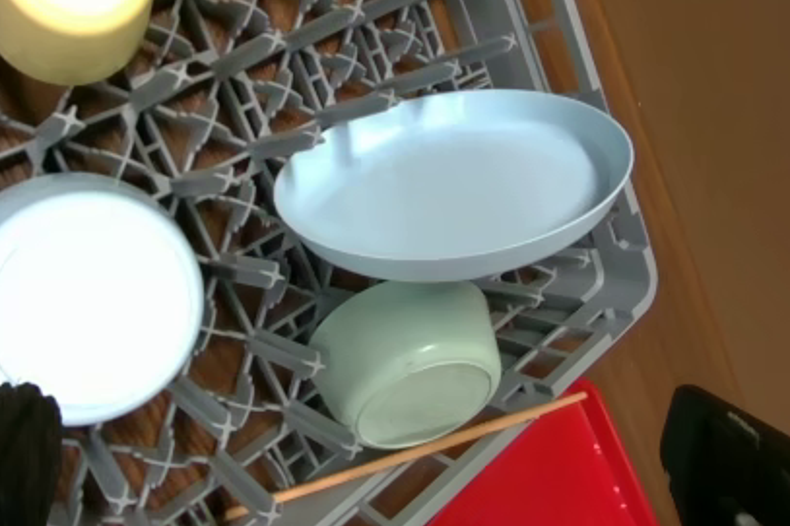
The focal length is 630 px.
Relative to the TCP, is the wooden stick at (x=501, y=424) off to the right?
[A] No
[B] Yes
[B] Yes
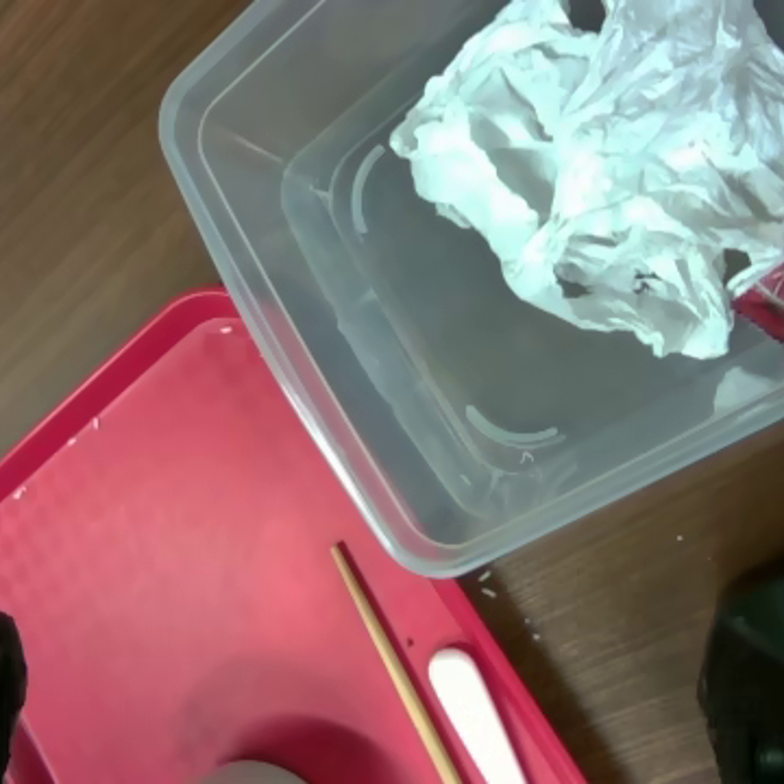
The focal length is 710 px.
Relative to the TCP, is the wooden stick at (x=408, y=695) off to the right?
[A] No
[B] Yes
[B] Yes
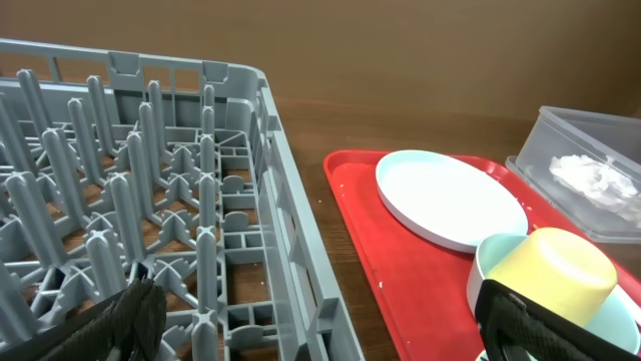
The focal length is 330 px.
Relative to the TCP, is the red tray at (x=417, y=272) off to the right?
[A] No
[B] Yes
[B] Yes
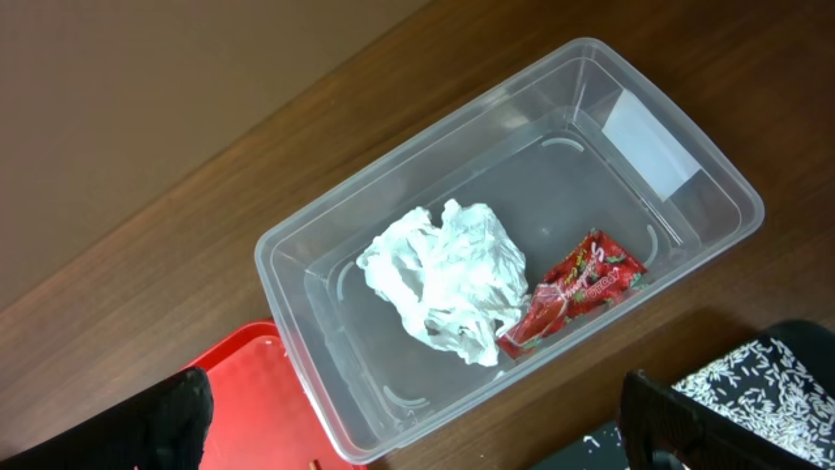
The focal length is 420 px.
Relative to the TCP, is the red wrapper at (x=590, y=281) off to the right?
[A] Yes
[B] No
[A] Yes
